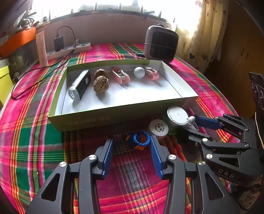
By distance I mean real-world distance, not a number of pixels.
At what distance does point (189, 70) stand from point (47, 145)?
19.19 inches

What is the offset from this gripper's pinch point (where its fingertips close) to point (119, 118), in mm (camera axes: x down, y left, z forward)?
(-25, 17, 5)

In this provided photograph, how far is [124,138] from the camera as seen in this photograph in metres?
0.133

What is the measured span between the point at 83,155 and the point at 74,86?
0.108 metres

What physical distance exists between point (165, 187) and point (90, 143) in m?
0.112

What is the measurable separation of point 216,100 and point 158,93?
0.210 metres

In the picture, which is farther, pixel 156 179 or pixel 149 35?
pixel 149 35

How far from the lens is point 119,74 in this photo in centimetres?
20.5

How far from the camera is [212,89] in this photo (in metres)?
0.281

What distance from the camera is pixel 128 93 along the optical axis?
0.191 m

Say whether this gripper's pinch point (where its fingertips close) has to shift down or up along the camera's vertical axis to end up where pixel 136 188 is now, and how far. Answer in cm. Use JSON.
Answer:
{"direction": "down", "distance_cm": 5.2}

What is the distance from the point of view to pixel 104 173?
6.6 cm

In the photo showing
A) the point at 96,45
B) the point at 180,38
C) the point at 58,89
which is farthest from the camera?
the point at 180,38

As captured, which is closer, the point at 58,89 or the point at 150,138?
the point at 150,138

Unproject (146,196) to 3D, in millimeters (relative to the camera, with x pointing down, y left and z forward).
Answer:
(97, -16, 86)

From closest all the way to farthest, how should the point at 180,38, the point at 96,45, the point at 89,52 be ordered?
the point at 89,52
the point at 96,45
the point at 180,38

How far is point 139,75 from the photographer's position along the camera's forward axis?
0.716ft

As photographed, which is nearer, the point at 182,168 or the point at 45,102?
the point at 182,168

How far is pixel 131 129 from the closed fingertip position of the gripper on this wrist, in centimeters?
1.5

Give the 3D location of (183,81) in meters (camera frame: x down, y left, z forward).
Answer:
(-0.063, -0.109, 0.191)

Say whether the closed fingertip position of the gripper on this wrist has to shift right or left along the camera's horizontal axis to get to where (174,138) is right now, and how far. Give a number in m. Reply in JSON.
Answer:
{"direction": "right", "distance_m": 0.064}

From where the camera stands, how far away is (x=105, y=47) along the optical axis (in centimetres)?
39.2

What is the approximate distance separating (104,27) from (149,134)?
23.82 inches

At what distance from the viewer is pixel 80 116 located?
0.109 meters

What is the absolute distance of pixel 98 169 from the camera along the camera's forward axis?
0.068 meters

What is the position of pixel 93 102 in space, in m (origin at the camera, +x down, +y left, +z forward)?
(-0.016, 0.065, 0.163)

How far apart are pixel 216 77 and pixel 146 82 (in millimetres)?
1012
